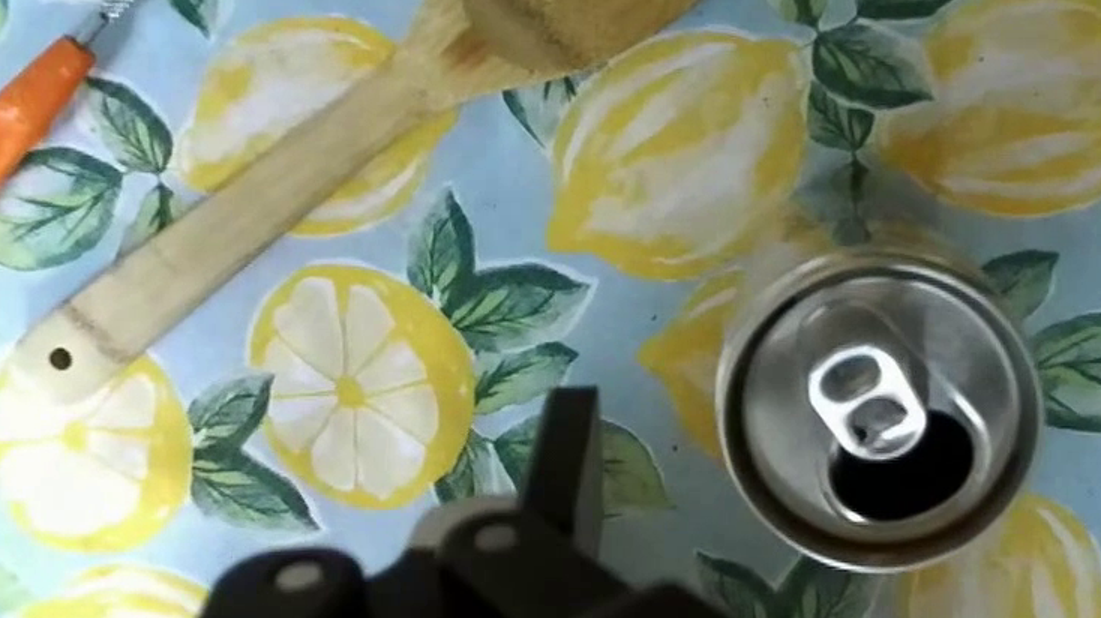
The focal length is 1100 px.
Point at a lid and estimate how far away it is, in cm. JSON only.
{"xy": [878, 396], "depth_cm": 18.2}
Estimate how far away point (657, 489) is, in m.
0.353
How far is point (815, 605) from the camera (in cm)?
35.5
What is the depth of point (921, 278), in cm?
18.2
